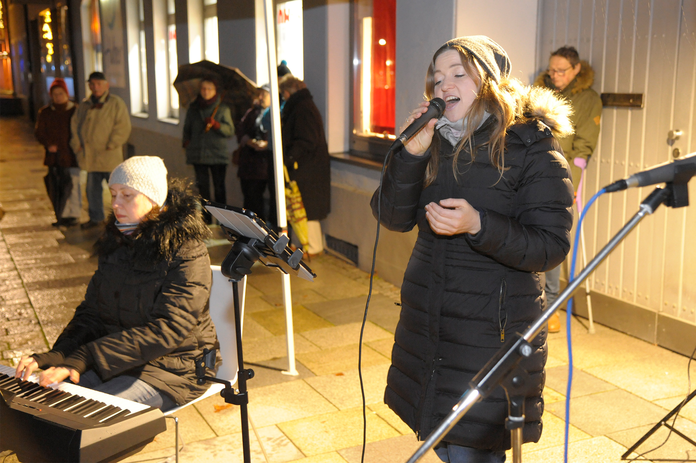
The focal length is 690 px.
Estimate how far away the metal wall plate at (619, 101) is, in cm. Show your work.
Edge pixels: (601, 99), (642, 100)
Actual span: about 30.2 cm
Span in the image = sqrt((642 - 601)^2 + (100 - 99)^2) = 41 px
Distance = focal length * actual span / span in the image = 690 * 30.2 / 41 = 508.2 cm
